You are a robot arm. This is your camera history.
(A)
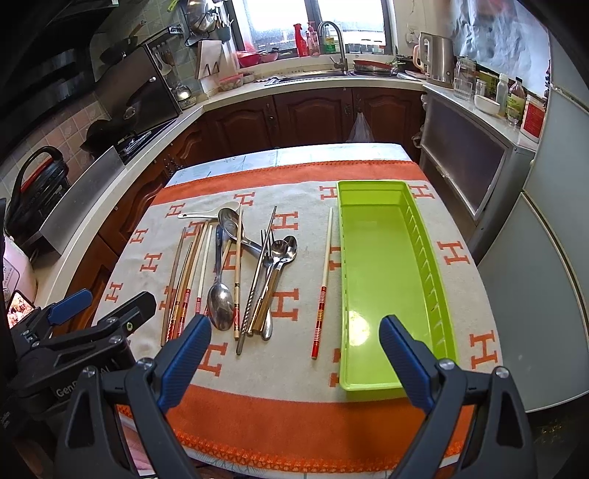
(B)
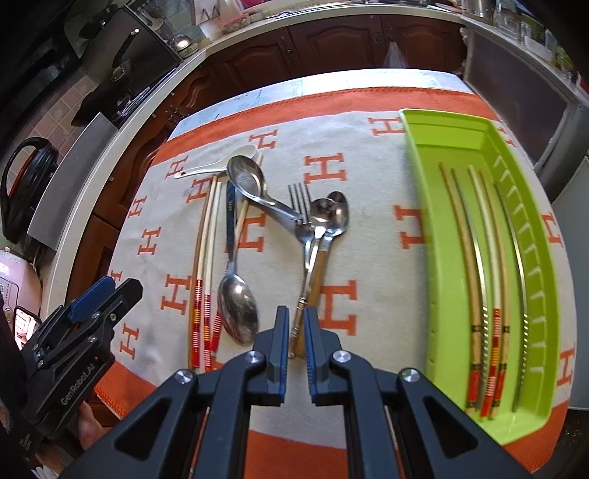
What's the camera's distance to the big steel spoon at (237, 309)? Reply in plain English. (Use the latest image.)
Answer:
0.19 meters from the camera.
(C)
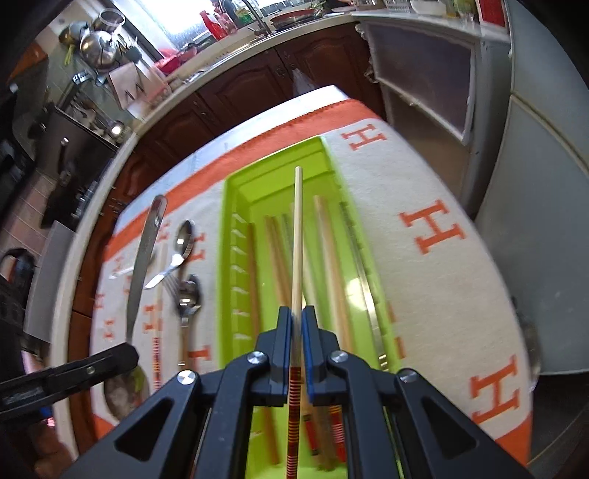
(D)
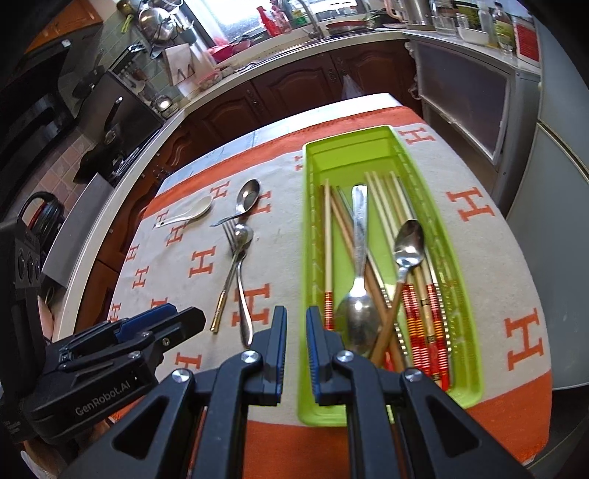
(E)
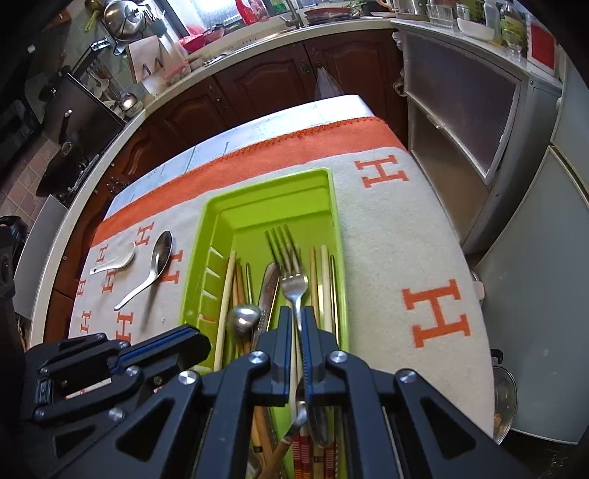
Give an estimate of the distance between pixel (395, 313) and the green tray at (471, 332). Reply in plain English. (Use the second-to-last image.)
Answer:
The distance is about 0.06 meters.
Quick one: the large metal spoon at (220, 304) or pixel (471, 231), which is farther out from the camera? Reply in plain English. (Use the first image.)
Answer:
I'd go with pixel (471, 231).
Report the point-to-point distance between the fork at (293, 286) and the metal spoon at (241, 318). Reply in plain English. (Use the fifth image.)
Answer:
Somewhere around 0.05 meters.
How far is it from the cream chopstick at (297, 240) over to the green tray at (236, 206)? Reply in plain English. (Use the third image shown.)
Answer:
The distance is about 0.11 meters.
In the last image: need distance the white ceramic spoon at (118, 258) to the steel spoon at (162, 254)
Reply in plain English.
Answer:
0.13 meters or so.
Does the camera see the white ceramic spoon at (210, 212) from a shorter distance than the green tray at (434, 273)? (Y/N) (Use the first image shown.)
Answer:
N.
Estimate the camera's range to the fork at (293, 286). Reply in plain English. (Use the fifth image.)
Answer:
Around 0.17 meters.
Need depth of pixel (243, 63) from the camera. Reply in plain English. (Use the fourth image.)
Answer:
Maybe 0.99 meters.
